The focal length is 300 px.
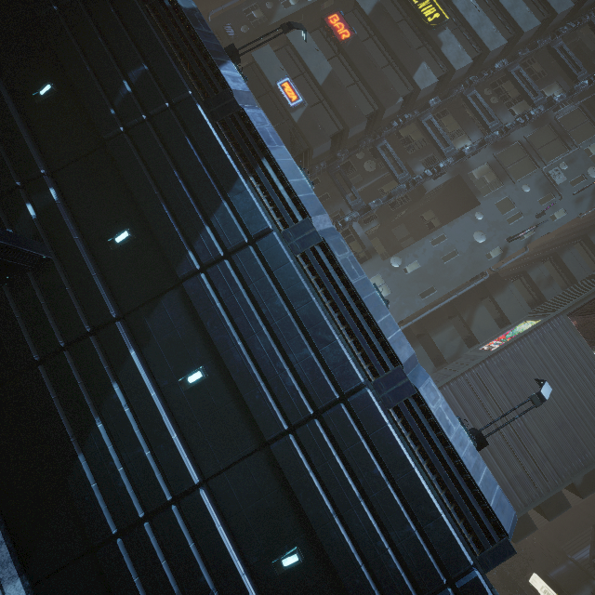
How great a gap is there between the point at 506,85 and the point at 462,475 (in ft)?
99.1

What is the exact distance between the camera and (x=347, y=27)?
2212 centimetres

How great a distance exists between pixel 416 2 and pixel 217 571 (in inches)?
1362

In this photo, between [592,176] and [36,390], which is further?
[592,176]

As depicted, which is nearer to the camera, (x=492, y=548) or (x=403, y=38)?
(x=492, y=548)

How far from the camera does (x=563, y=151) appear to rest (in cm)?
2388

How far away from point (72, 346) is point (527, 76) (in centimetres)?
3350

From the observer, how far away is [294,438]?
9312 mm

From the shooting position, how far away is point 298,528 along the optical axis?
9.09m

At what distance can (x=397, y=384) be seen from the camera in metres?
9.80

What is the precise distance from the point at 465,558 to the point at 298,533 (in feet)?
16.1

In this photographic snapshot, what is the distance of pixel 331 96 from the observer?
70.3ft

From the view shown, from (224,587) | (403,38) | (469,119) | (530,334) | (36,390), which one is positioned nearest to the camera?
(224,587)

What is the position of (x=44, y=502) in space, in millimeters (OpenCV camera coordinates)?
(-7937, 6422, 9320)

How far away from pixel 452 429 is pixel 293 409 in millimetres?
5378

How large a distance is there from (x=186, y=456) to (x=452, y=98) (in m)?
29.2

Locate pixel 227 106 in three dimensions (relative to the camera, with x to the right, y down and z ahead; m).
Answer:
(-2.66, -7.24, 11.27)

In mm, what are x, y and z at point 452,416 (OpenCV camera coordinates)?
(5284, 4078, 10156)

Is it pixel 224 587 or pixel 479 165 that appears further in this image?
pixel 479 165

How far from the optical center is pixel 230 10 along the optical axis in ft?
79.7

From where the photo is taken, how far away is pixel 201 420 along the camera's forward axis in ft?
31.4

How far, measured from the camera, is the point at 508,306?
23.7m

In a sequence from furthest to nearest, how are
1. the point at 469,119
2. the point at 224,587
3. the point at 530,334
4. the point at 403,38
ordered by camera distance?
the point at 469,119 > the point at 403,38 > the point at 530,334 > the point at 224,587
